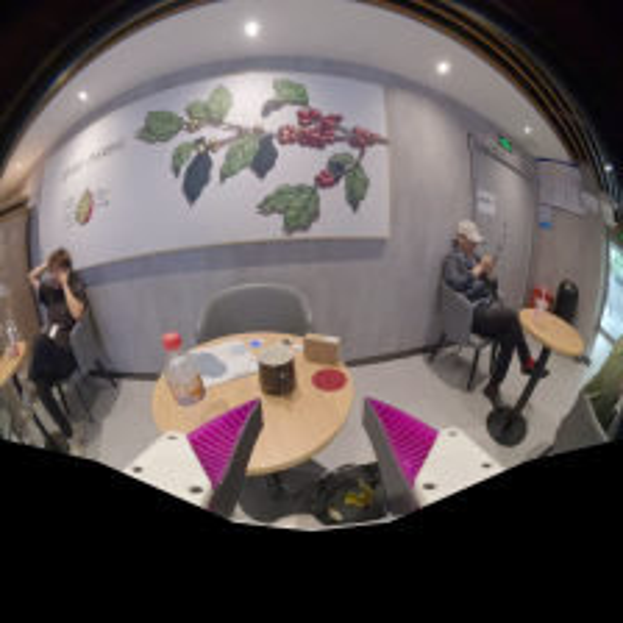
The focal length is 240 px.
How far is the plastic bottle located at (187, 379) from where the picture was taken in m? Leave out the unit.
0.35
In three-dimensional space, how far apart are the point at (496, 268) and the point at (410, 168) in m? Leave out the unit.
1.52
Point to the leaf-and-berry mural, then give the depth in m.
(265, 154), 1.21 metres
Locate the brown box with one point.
(326, 351)
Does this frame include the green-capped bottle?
No.
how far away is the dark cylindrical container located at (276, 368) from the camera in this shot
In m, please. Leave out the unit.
0.54
